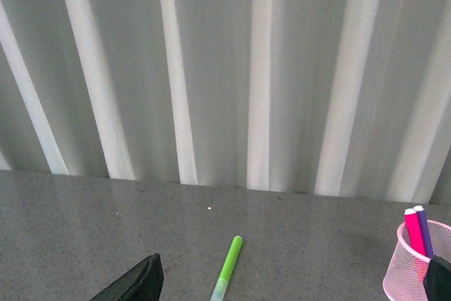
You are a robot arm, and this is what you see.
Distance from the end of the fingers to the green marker, please. In cm, please.
Answer:
35.7 centimeters in a straight line.
Left of the end effector or right of it, where's the pink pen?
Answer:
Looks like right.
